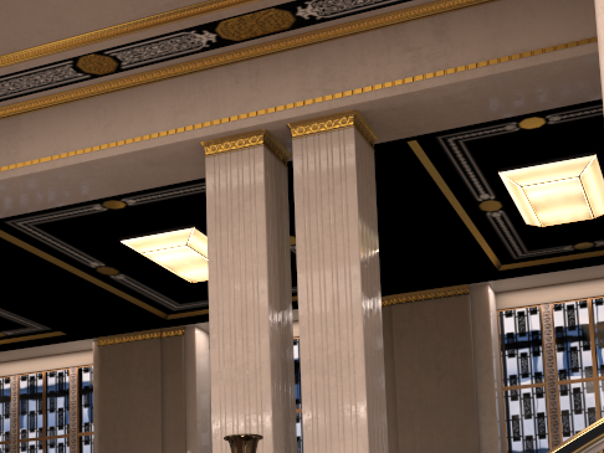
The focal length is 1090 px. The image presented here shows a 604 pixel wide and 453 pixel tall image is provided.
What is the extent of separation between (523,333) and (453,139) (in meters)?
5.95

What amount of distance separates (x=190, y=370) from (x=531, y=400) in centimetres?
598

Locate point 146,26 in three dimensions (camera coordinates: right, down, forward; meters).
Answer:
(-1.62, -2.03, 12.00)

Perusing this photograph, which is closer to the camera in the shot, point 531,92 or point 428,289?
point 531,92

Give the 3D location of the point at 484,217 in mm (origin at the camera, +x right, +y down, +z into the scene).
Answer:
(2517, -102, 15531)

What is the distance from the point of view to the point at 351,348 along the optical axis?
11.1 m

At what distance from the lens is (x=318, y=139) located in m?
12.0

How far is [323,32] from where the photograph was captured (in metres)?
12.2

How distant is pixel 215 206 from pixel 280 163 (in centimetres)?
95

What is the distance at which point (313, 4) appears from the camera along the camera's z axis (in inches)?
461

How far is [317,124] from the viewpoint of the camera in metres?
12.1

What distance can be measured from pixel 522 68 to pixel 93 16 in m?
4.39

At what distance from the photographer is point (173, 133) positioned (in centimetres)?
1251

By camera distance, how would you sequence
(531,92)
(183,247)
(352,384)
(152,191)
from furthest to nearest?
(183,247) → (152,191) → (531,92) → (352,384)

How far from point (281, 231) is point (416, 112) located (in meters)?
1.92

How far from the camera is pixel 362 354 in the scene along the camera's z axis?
11074mm

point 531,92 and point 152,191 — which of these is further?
point 152,191

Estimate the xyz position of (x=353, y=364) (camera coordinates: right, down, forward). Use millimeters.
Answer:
(525, 1382, 11082)

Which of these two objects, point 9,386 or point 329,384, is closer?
point 329,384

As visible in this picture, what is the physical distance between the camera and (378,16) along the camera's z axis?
39.2 feet

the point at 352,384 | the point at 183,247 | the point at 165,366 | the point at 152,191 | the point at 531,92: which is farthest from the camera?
the point at 165,366

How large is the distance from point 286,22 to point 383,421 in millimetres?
4260

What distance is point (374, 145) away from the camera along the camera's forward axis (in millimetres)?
12780
